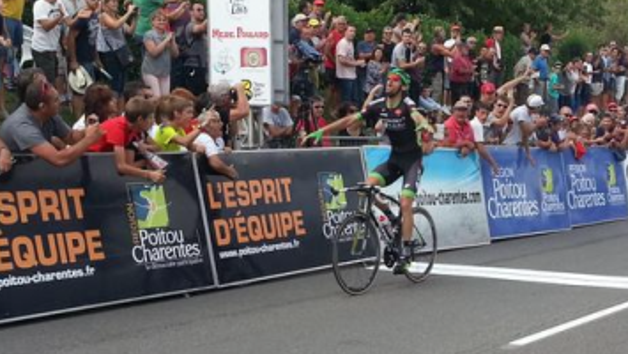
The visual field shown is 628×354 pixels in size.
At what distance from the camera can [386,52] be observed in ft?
64.8

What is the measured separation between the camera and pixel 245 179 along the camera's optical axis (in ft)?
35.3

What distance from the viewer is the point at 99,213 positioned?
917cm

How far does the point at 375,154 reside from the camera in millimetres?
12704

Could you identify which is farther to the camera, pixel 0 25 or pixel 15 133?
pixel 0 25

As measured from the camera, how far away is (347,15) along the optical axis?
23279 millimetres

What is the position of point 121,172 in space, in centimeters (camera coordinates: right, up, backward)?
(-183, 4, -935)

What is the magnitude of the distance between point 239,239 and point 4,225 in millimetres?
2788

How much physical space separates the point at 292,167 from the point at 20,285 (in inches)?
156

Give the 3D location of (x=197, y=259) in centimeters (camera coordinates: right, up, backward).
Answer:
(-117, -82, -992)

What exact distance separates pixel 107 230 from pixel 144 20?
6558 millimetres

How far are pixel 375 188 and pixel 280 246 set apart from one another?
1.47 metres

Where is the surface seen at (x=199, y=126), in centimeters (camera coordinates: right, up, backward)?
(-126, 55, -1081)

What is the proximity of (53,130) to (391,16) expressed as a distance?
64.5 ft

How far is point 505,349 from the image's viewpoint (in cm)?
721

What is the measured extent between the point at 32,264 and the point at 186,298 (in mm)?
1678

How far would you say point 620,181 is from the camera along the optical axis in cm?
1898

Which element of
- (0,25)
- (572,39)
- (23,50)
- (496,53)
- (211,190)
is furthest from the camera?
(572,39)

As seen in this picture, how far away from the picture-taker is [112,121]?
9.46m

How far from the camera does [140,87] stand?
38.5 ft

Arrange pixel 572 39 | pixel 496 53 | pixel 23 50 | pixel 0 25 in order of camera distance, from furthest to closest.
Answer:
pixel 572 39 > pixel 496 53 > pixel 23 50 > pixel 0 25

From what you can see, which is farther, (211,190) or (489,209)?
(489,209)
